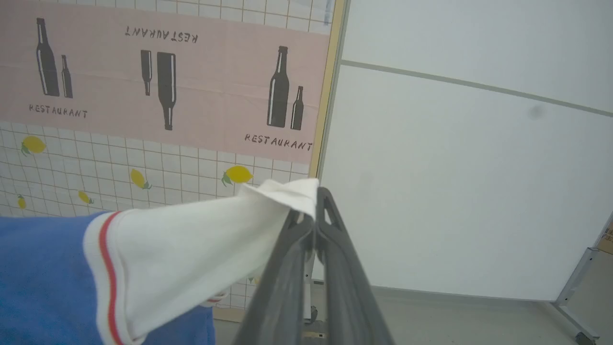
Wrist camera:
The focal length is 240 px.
* **farther object (point (159, 73) | the plain white wall at pixel (455, 167)):** plain white wall at pixel (455, 167)
* **point (335, 57) observed depth (cm):** 49.3
* **distance from camera to point (73, 203) (cm):** 63.5
* **depth of point (558, 141) (cm):** 67.3
* **point (455, 157)–the plain white wall at pixel (455, 167) distance (cm):** 3.0
